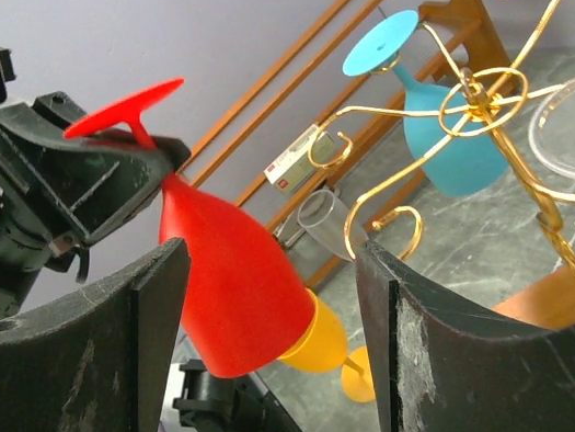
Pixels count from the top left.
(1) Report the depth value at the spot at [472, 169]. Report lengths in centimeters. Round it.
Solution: That's 40 cm.
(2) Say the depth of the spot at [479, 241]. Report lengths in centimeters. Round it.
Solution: 59 cm from the camera.
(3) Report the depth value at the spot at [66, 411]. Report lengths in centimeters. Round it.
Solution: That's 7 cm.
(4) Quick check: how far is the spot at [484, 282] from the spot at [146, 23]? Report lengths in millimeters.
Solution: 650 mm
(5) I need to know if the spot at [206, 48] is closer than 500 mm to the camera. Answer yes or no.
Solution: no
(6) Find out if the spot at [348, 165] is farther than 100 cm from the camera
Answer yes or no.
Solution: no
